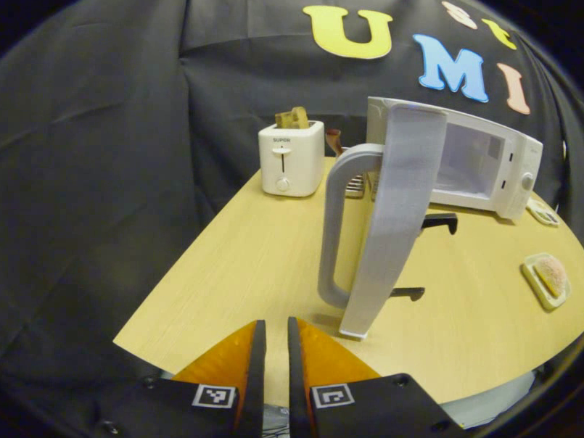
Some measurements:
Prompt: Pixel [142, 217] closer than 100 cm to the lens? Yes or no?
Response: yes

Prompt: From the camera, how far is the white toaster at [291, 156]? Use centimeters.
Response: 49.2 cm.

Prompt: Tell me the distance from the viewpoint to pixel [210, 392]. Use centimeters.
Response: About 6.1 cm from the camera.

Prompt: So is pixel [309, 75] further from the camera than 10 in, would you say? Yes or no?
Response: yes

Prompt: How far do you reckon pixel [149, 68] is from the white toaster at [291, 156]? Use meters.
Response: I'd say 0.630 m.

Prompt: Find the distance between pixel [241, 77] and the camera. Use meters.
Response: It's about 0.704 m away.

